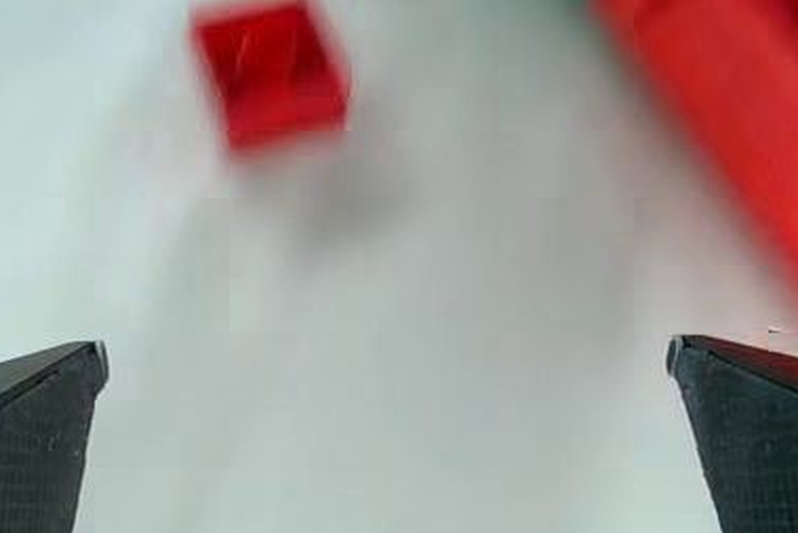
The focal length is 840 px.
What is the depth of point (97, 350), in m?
0.103
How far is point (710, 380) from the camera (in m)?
0.096
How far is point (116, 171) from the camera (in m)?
0.210
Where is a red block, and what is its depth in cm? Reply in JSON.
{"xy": [276, 76], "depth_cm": 20.8}
